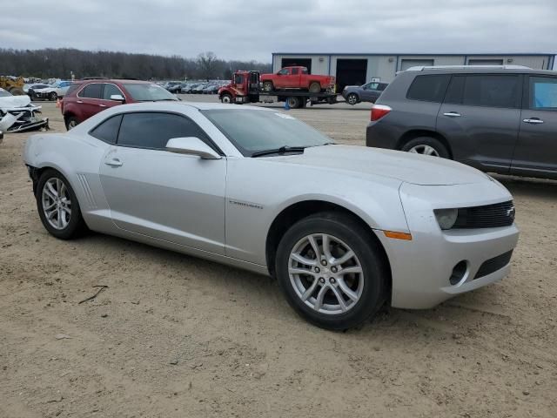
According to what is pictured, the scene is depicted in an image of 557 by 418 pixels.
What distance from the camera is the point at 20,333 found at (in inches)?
120

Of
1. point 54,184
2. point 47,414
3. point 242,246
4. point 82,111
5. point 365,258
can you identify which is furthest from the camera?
point 82,111

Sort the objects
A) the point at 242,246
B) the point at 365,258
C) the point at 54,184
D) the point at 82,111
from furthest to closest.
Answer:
1. the point at 82,111
2. the point at 54,184
3. the point at 242,246
4. the point at 365,258

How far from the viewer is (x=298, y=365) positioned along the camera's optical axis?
9.02 feet

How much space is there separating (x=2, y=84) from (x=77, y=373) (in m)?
39.9

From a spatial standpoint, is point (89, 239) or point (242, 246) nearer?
point (242, 246)

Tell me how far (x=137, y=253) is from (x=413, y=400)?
294 cm

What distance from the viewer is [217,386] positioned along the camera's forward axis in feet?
8.36

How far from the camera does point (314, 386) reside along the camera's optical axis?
256cm

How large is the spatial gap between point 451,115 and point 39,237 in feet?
18.4

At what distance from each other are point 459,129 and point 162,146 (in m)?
4.60

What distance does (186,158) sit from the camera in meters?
3.70

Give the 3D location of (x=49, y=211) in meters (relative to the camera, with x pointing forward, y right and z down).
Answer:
(4.83, -2.36, 0.02)

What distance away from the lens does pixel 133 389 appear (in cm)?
251

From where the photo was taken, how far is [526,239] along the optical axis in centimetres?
494

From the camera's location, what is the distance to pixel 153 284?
382 cm

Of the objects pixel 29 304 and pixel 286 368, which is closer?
pixel 286 368

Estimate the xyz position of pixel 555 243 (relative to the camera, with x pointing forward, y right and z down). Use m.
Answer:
(4.82, 2.84, 0.35)

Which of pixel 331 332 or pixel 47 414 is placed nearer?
pixel 47 414

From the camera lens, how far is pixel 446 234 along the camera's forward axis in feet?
9.05

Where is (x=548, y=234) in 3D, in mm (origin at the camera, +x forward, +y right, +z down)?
(5102, 2933, 279)

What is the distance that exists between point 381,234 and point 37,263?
3141mm

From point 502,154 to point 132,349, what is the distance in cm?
570
